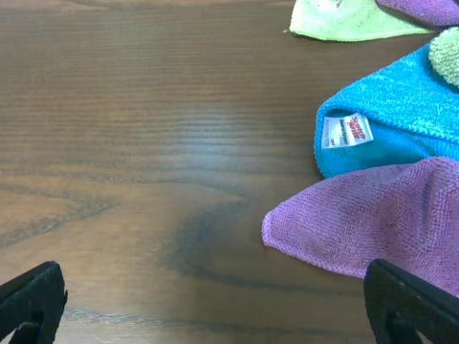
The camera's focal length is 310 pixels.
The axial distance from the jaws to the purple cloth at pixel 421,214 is 5.1 centimeters.
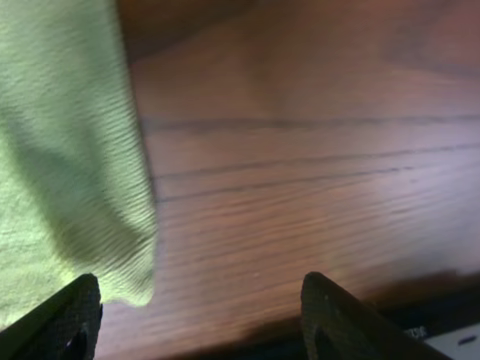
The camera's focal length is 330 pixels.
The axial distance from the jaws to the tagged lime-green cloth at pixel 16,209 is 4.0 centimeters.
